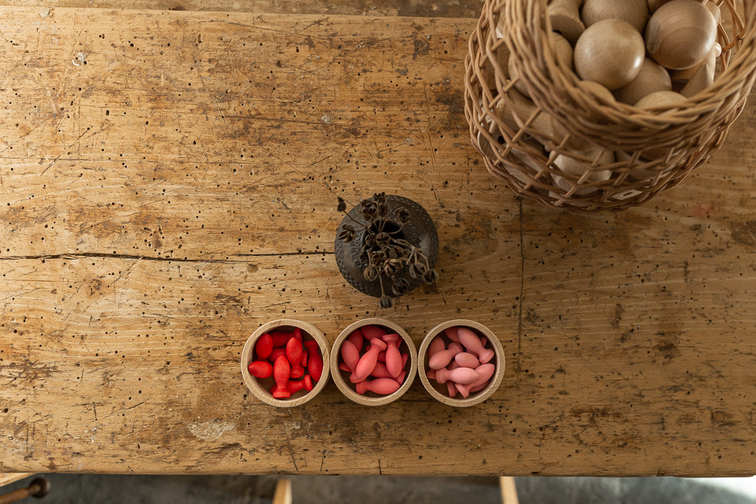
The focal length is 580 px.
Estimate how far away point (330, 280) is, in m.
0.525
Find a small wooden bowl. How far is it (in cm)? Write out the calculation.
Pixel: (269, 382)
Endpoints: (257, 398), (312, 325)
Apparent size = √((312 - 257)² + (398 - 325)²) = 91 px
Real size ≈ 7.6 cm
Distance = focal length · real size / apparent size = 580 · 7.6 / 91 = 48.4 cm
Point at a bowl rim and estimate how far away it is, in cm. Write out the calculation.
Pixel: (348, 388)
Endpoints: (358, 403), (390, 320)
Apparent size = √((390 - 358)² + (403 - 320)²) = 89 px
Real size ≈ 7.3 cm
Distance = focal length · real size / apparent size = 580 · 7.3 / 89 = 47.6 cm
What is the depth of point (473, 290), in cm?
52.4
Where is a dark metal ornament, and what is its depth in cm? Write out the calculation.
Pixel: (409, 233)
Endpoints: (342, 275), (431, 218)
Apparent size = √((431 - 342)² + (275 - 218)²) = 106 px
Real size ≈ 8.7 cm
Distance = focal length · real size / apparent size = 580 · 8.7 / 106 = 47.6 cm
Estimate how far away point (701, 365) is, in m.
0.522
